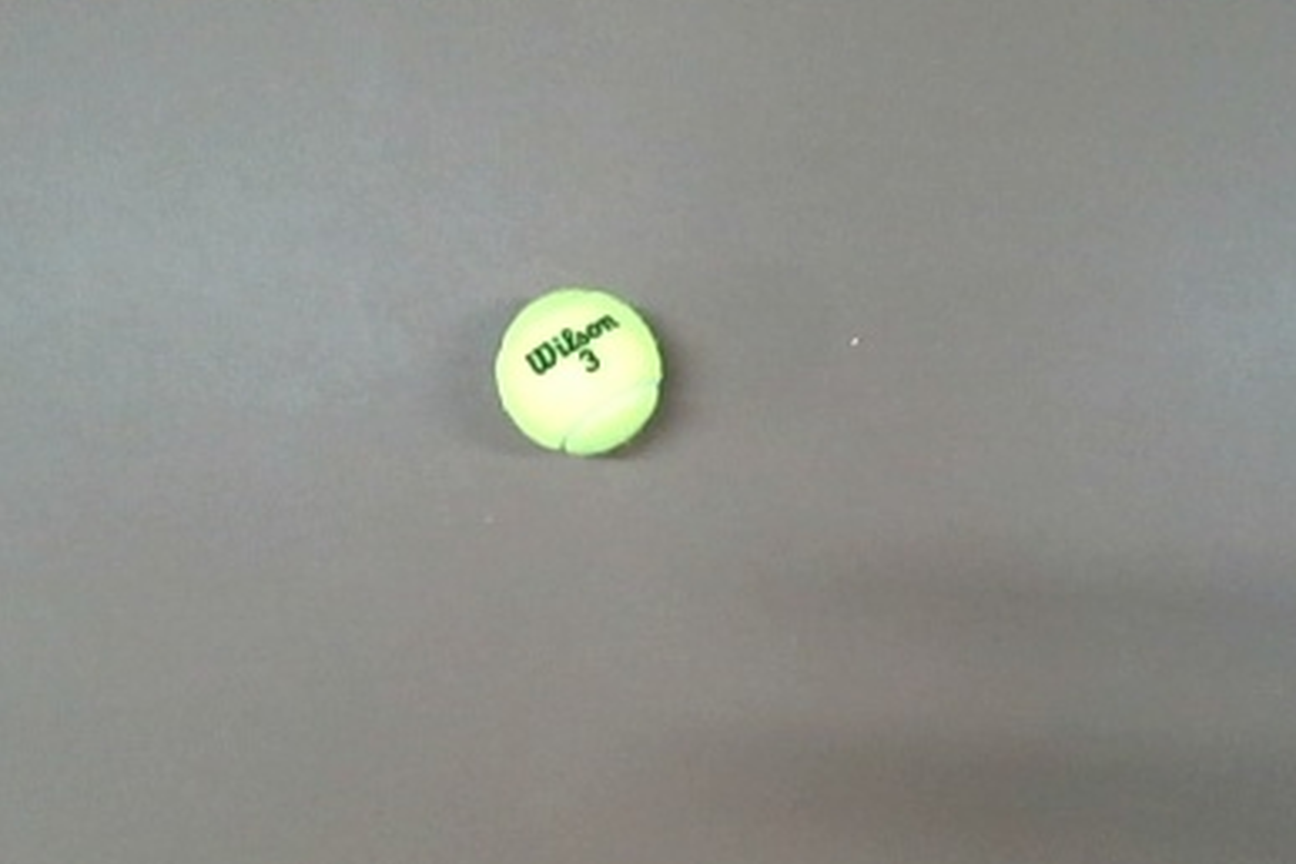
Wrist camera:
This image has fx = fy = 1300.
depth of the yellow-green tennis ball	0.524m.
width of the yellow-green tennis ball in scene	0.067m.
